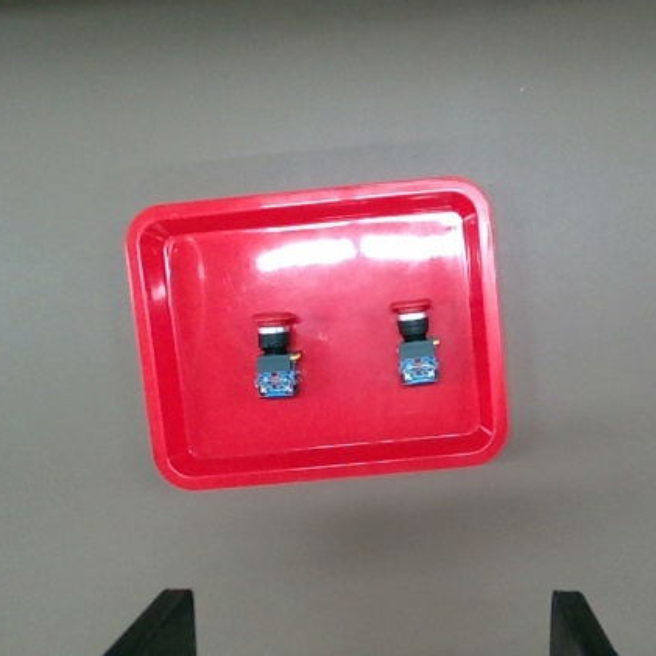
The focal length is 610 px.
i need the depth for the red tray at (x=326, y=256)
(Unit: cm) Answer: 57.0cm
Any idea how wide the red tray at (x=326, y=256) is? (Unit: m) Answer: 0.328m
